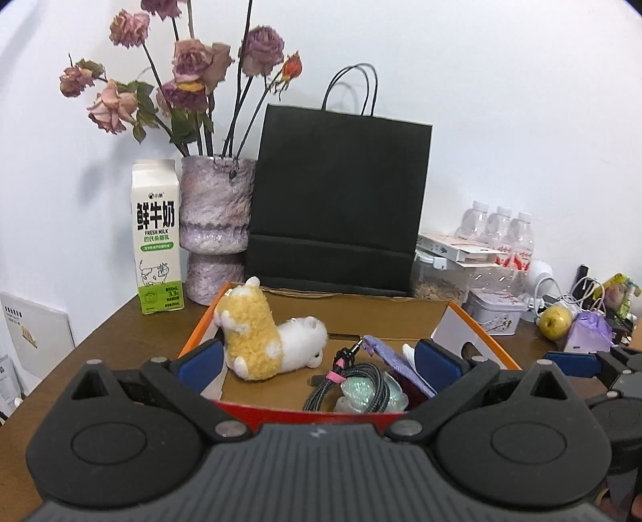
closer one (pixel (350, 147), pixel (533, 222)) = pixel (350, 147)
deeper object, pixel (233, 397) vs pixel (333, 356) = pixel (333, 356)
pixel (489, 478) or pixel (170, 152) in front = pixel (489, 478)
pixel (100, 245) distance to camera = 54.5 centimeters
